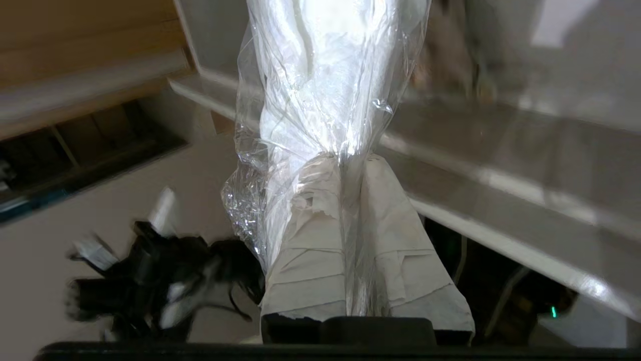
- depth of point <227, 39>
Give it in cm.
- about 68.2 centimetres
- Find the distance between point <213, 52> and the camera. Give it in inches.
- about 26.5 inches
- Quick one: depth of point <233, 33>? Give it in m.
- about 0.688 metres
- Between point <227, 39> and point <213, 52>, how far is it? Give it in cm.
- about 4.3 centimetres
